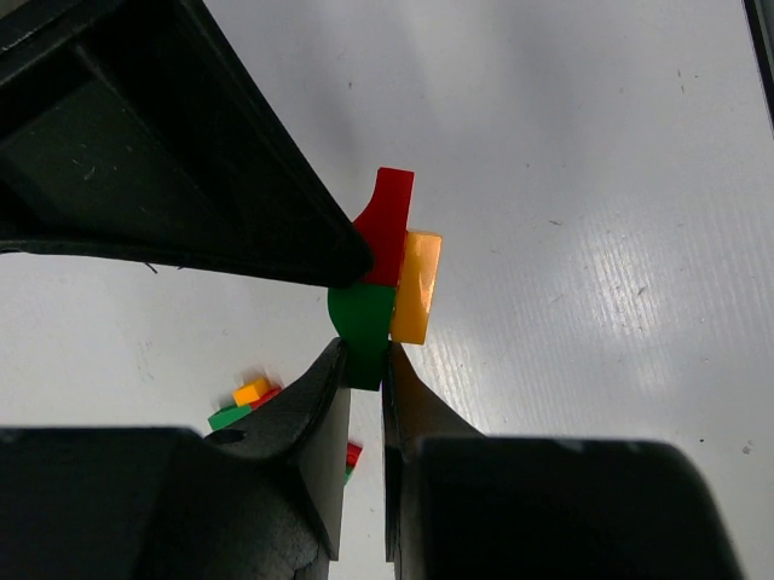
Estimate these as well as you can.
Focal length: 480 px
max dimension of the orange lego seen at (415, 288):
32 mm
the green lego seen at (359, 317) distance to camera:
133 mm
